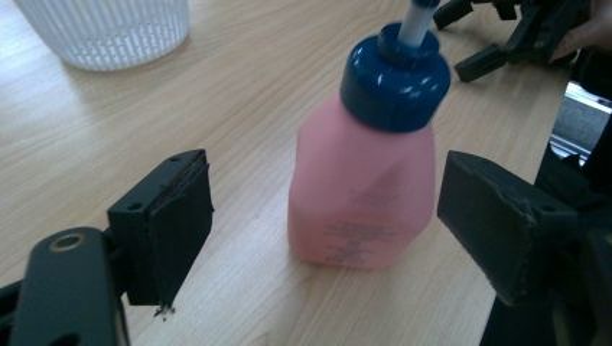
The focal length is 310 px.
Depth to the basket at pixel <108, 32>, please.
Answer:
It's 25.1 centimetres away.
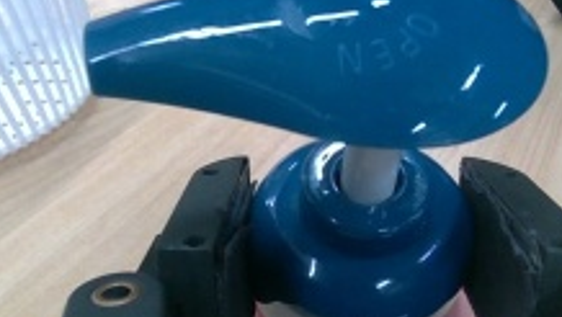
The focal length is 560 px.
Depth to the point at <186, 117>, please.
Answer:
It's 30.9 centimetres away.
